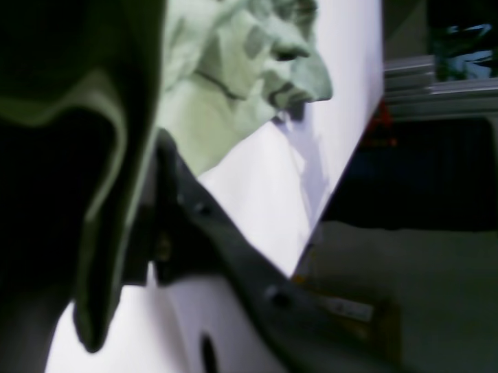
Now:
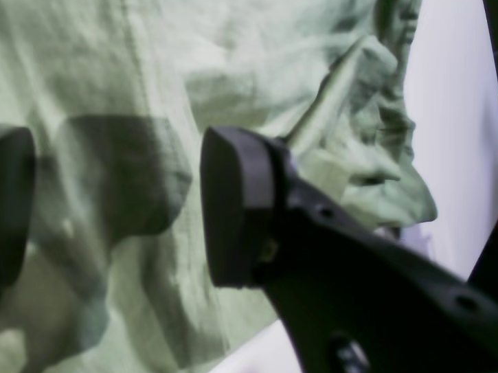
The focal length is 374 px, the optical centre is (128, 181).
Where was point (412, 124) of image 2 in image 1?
[320, 7]
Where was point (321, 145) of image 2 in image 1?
[249, 7]
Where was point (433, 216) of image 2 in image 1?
[329, 95]
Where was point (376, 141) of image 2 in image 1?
[291, 19]
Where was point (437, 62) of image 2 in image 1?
out of view
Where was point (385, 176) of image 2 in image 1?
[297, 52]
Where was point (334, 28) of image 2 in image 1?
out of view
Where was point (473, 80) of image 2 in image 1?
out of view
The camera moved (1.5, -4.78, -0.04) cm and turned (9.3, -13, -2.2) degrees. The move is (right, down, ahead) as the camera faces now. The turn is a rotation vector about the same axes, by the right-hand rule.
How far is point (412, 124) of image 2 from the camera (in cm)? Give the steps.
Match in image 1: (320, 7)
Lens distortion: small
With the camera's turn undone = (320, 7) rotated by (-9.3, 13, 2.2) degrees = (432, 65)
Shift in y = 65 - 124 = -59 px
Pixels from centre = 65 - 181 = -116 px
Depth = (focal length × move down - pixels from centre × move ahead) / shift = (374 × (-4.78) - (-116) × (-0.04)) / (-59) = (-1787.72 - 4.64) / (-59) = -1792.36 / (-59) = 30.4 cm
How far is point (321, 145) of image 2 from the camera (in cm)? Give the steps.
Match in image 1: (249, 7)
Lens distortion: small
With the camera's turn undone = (249, 7) rotated by (-9.3, 13, 2.2) degrees = (347, 69)
Shift in y = 69 - 145 = -76 px
Pixels from centre = 69 - 181 = -112 px
Depth = (focal length × move down - pixels from centre × move ahead) / shift = (374 × (-4.78) - (-112) × (-0.04)) / (-76) = (-1787.72 - 4.48) / (-76) = -1792.2 / (-76) = 23.6 cm
